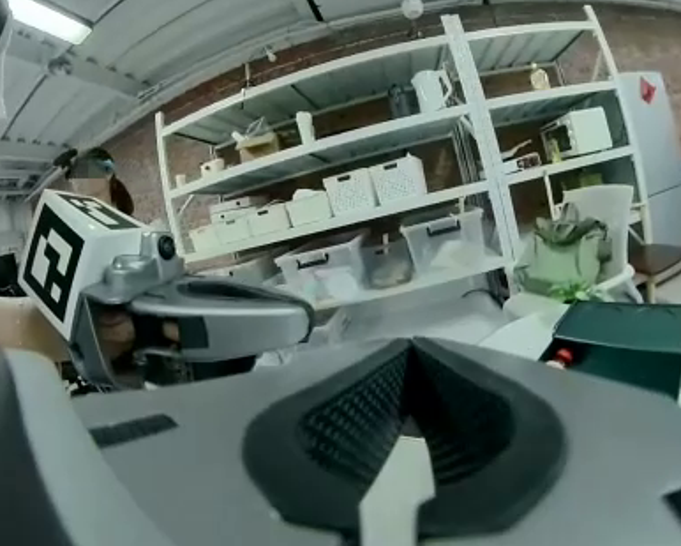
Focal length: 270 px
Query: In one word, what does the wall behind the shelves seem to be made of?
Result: Brick
Query: i need the depth for point column 431, row 315
Result: 187 centimeters
Query: Along the optical axis, what's the offset from point column 489, row 269 to point column 304, row 172?
Result: 63 centimeters
Query: From where this photo was taken, how far away is point column 422, row 251?
Result: 129 centimeters
Query: how far between the red cap at column 560, row 356 and point column 373, row 333
Result: 153 centimeters
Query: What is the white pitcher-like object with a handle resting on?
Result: A white shelf
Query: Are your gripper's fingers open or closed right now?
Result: Closed or nearly closed
